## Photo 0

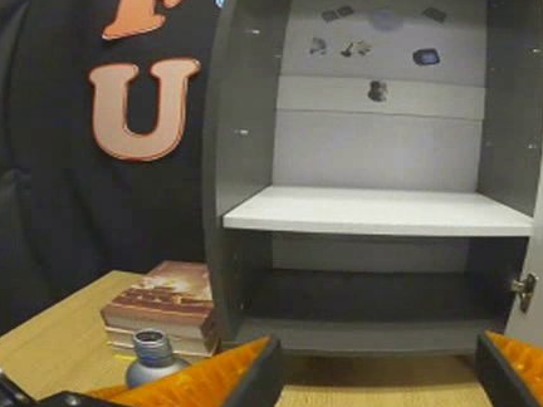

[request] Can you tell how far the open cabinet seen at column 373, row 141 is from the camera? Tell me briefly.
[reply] It's roughly 12.9 inches from the lens.
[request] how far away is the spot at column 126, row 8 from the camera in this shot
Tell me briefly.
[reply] About 20.2 inches.
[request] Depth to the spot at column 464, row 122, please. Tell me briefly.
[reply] It's roughly 12.0 inches from the lens.
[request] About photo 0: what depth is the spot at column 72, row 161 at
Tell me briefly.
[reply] 23.5 inches or so.
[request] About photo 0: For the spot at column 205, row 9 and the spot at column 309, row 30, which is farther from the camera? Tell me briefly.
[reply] The spot at column 205, row 9, I'd say.
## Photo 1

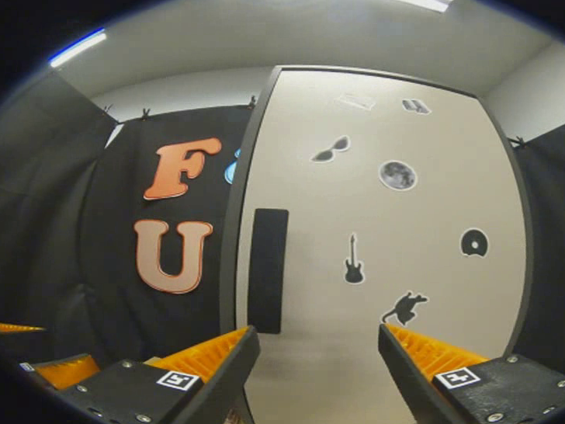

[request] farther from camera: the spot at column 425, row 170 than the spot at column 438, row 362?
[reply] yes
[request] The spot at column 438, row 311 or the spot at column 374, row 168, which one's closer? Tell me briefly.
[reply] Should be the spot at column 438, row 311.
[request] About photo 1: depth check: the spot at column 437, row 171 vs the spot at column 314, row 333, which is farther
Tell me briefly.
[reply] The spot at column 437, row 171 sits farther back.
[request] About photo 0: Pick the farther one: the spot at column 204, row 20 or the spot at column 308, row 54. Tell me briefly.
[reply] I think the spot at column 204, row 20.
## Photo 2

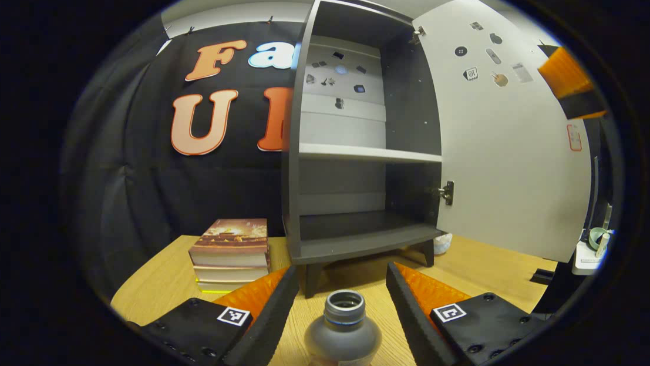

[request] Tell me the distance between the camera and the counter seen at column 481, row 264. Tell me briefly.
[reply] 13.9 inches from the camera.
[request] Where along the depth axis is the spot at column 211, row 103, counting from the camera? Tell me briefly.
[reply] Depth: 24.0 inches.
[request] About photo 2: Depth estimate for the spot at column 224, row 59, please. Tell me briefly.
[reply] 23.5 inches or so.
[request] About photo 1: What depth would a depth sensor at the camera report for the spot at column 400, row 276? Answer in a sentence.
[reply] The camera is 9.2 inches from the spot at column 400, row 276.
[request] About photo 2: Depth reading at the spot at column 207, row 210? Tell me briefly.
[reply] Looks like 25.4 inches.
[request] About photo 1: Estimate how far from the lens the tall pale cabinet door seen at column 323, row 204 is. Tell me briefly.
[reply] 10.6 inches, roughly.
